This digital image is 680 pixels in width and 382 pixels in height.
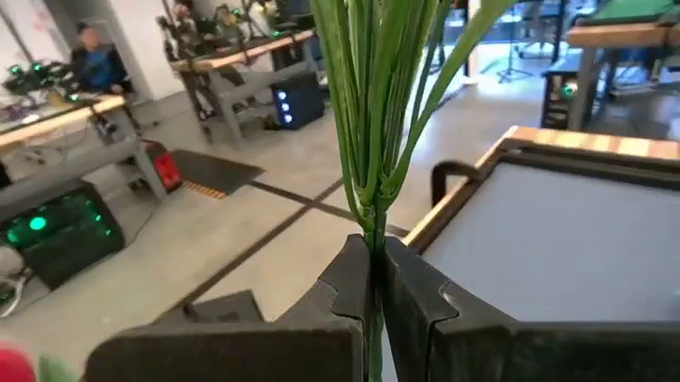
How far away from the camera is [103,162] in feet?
7.358

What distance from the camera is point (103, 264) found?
2098 mm

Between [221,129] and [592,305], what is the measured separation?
3928 millimetres

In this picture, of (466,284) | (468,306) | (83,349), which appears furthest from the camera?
(83,349)

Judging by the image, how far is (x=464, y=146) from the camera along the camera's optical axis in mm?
2567

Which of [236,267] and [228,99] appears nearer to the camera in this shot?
[236,267]

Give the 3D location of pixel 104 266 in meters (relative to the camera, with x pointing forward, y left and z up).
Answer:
(2.075, 1.455, -0.442)

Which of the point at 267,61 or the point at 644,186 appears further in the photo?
the point at 267,61

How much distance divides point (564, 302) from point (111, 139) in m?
2.816

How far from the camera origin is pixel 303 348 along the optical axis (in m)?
0.035

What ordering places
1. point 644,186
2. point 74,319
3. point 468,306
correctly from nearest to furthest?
1. point 468,306
2. point 644,186
3. point 74,319

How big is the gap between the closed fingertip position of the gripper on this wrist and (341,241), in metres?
1.797

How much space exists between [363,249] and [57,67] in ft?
10.189

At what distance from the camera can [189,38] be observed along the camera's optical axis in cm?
303.6

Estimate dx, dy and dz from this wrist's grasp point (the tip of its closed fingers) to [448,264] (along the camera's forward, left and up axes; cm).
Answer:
(39.4, -14.4, -8.4)

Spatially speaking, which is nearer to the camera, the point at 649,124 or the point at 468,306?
the point at 468,306

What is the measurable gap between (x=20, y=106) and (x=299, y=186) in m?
1.847

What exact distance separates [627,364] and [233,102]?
134.56 inches

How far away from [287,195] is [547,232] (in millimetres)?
2017

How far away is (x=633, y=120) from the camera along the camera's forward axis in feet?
7.268

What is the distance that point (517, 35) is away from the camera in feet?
13.310

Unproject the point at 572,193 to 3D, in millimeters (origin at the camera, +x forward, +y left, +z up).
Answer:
(589, -395, 1)

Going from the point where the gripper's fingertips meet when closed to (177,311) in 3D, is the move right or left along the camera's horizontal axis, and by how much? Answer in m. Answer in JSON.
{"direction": "left", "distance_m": 0.441}

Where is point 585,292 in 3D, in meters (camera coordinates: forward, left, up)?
(0.423, -0.301, -0.122)

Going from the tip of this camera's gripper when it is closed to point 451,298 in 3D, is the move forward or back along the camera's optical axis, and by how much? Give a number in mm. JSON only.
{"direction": "back", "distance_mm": 43}

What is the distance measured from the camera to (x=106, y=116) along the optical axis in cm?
235.7

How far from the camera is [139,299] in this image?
5.824ft
